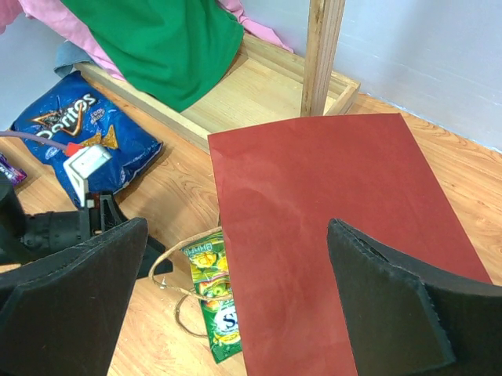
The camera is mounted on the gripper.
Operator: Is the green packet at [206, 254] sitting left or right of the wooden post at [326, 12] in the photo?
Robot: Left
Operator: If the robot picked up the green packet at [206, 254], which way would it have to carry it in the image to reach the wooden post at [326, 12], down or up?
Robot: Up
